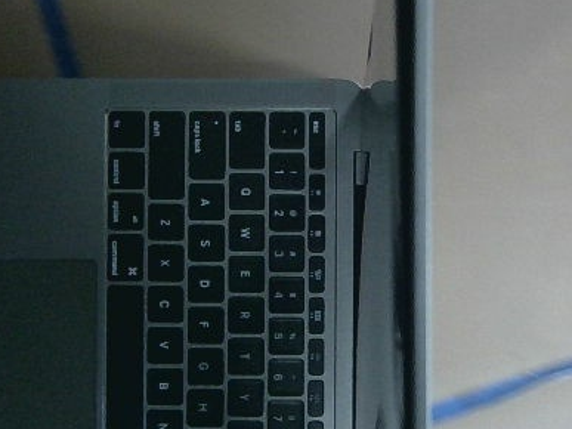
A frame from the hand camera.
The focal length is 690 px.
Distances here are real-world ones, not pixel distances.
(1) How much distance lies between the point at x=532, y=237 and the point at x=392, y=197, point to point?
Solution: 0.260 m.
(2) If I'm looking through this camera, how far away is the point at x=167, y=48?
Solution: 0.344 m.
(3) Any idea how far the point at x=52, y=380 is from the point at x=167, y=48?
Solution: 0.163 m.
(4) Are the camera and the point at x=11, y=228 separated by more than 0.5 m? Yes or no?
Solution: No.
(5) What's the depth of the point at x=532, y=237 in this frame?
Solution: 0.327 m.
